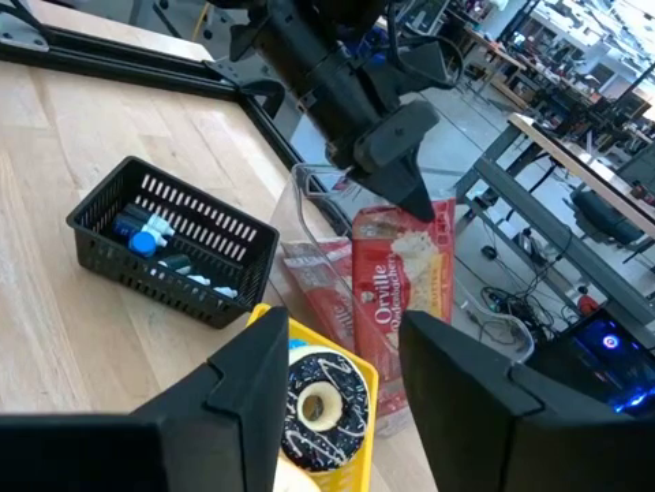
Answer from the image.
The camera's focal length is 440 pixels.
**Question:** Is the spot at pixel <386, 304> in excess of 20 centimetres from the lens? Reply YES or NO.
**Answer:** YES

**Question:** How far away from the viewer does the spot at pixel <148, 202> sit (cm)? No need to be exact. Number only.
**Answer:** 40

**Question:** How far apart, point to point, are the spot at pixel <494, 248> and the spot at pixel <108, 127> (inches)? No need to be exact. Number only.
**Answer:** 112

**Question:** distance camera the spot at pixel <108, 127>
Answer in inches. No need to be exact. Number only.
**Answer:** 19

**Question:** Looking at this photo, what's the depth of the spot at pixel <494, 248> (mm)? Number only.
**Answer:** 2984

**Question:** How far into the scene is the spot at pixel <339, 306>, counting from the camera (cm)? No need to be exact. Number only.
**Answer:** 40

